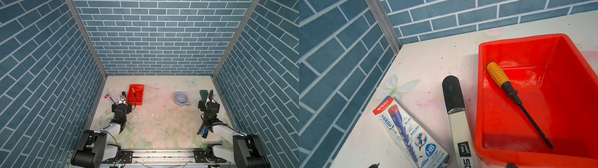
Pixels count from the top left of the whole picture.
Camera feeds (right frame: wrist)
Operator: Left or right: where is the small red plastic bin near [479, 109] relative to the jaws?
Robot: right
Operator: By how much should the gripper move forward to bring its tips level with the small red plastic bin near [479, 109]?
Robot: 7.3 centimeters
